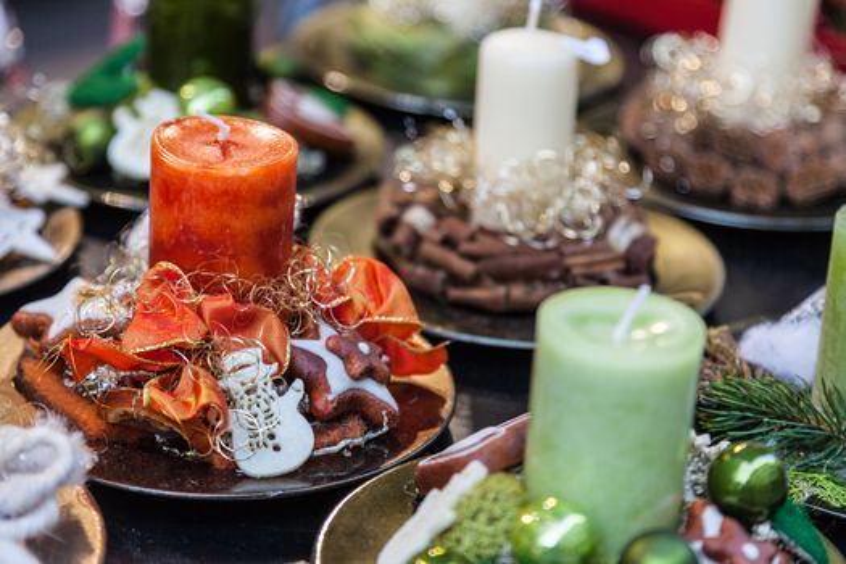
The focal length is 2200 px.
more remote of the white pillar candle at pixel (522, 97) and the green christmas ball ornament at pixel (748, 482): the white pillar candle
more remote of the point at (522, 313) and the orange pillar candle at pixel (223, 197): the point at (522, 313)
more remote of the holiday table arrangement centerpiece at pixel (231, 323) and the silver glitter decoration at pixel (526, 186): the silver glitter decoration
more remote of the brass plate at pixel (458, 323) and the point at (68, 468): the brass plate at pixel (458, 323)
